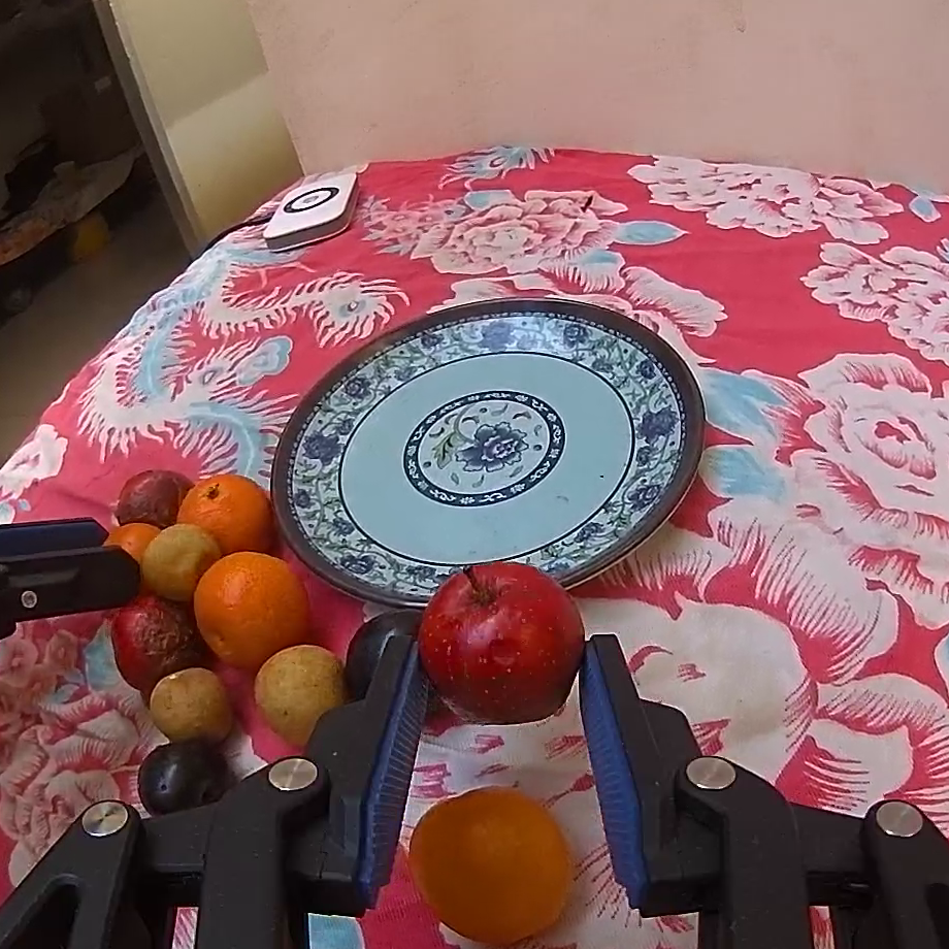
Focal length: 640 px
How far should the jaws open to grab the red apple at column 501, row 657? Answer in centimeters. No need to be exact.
3 cm.
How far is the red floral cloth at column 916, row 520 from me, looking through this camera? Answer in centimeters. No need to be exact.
17 cm.
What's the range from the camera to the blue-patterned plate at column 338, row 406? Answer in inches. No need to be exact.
10 in.
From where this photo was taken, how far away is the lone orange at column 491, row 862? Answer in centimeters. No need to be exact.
11 cm.
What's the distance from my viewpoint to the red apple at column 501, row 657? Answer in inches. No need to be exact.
4 in.
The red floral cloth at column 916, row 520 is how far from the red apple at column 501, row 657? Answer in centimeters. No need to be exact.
15 cm.
